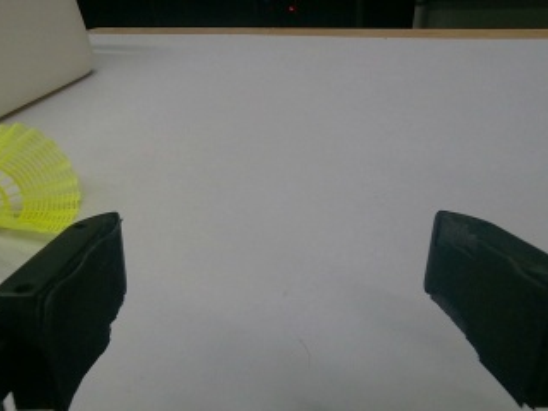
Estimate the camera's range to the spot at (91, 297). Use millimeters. 71 millimeters
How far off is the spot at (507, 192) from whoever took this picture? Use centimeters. 20.7 centimeters
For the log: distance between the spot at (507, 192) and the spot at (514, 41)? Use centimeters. 24.3 centimeters
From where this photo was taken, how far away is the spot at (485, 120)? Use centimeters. 26.5 centimeters
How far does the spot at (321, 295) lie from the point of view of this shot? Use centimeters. 16.4 centimeters
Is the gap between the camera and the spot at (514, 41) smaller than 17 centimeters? no
